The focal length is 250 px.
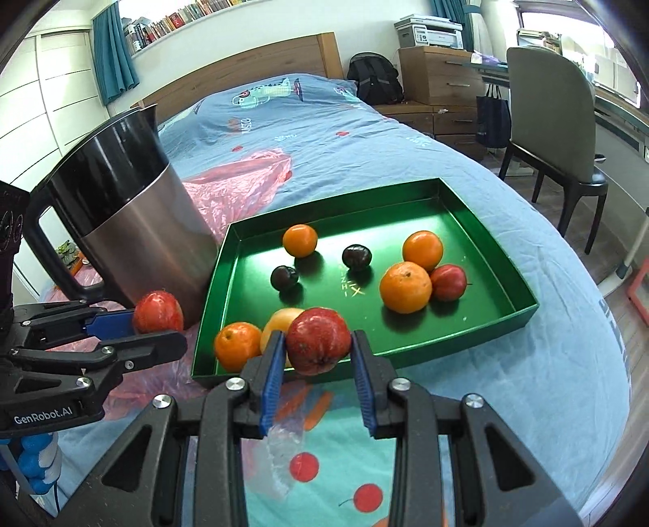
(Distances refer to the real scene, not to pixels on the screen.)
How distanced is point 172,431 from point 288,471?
0.121 metres

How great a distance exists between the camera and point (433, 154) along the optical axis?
17.01 inches

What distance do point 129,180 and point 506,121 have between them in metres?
1.781

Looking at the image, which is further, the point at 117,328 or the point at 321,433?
the point at 321,433

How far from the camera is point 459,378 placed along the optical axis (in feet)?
0.506

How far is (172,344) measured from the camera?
0.115m

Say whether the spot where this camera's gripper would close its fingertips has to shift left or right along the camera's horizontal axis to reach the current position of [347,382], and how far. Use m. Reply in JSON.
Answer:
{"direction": "right", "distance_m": 0.022}

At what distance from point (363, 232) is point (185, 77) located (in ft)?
6.037

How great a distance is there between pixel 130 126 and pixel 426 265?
30.0 cm

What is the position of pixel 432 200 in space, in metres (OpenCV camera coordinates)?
(0.159, -0.100, 0.310)

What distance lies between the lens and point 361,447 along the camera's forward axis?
5.47 inches

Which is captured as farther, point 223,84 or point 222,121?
point 223,84

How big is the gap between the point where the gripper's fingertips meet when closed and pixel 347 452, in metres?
0.090

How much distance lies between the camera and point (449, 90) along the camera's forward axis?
3.613 feet

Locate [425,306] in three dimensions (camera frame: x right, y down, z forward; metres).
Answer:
(0.097, 0.031, 0.208)

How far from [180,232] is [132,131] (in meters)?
0.114

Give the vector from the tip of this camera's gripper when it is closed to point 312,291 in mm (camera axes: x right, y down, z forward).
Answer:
(-6, -17, 122)

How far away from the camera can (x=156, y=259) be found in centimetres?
20.5

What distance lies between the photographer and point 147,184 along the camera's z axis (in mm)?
176

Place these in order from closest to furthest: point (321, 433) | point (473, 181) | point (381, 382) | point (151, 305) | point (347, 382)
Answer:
point (381, 382), point (151, 305), point (321, 433), point (347, 382), point (473, 181)

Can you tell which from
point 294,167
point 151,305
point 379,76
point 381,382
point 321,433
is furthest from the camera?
point 379,76

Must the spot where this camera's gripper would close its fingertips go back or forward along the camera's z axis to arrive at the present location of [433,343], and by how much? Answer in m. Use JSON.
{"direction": "forward", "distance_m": 0.026}

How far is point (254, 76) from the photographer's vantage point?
1.249m

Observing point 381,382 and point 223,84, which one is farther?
point 223,84

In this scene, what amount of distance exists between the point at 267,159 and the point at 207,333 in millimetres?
471

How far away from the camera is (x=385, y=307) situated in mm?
218

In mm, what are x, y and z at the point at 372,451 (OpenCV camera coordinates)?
(38, 123, 135)
